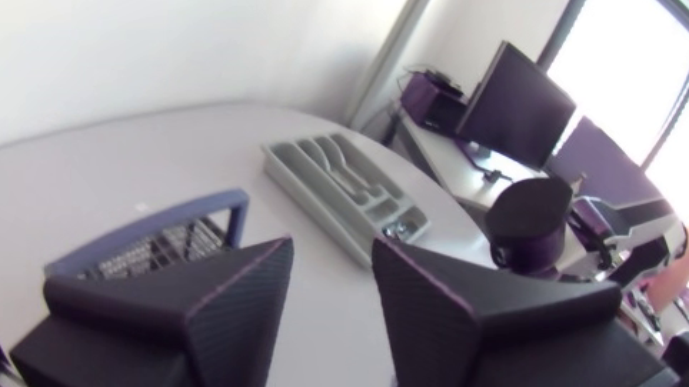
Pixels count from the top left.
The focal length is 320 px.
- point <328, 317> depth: 19 inches
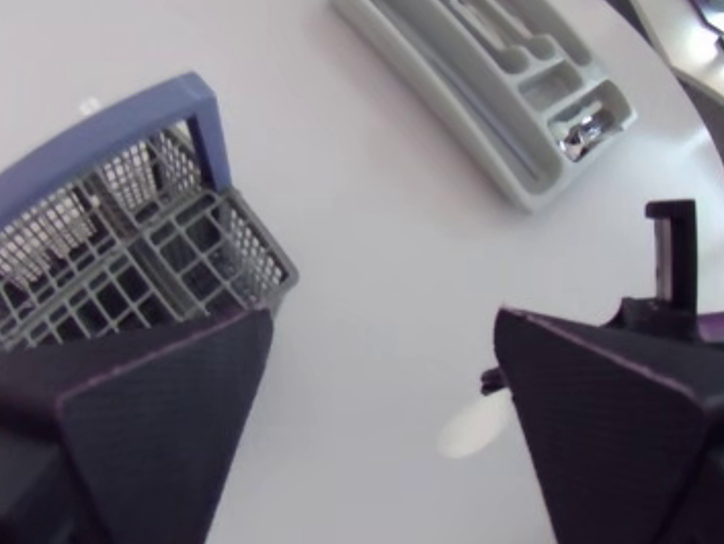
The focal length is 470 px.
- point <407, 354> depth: 15 inches
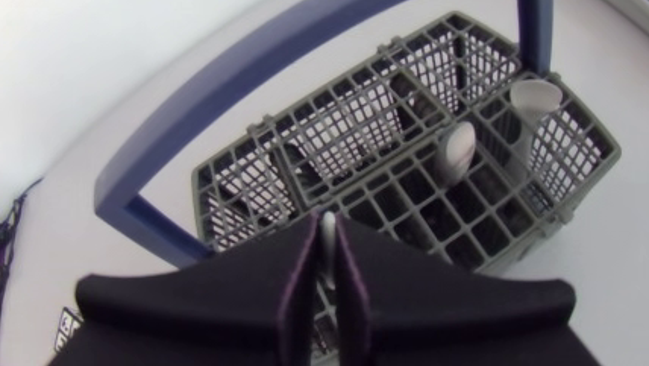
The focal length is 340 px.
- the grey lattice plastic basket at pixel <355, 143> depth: 8 inches
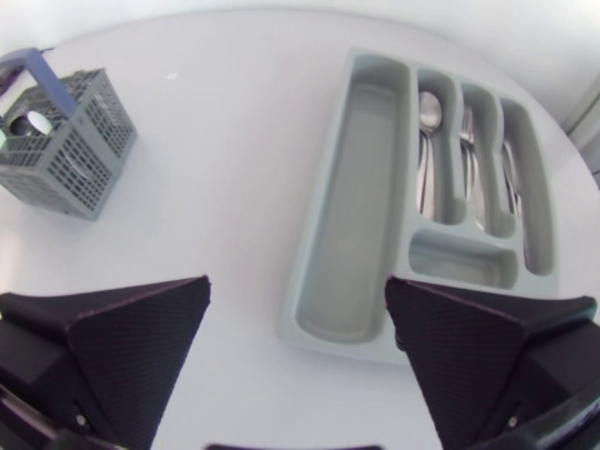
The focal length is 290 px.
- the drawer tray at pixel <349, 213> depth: 11 inches
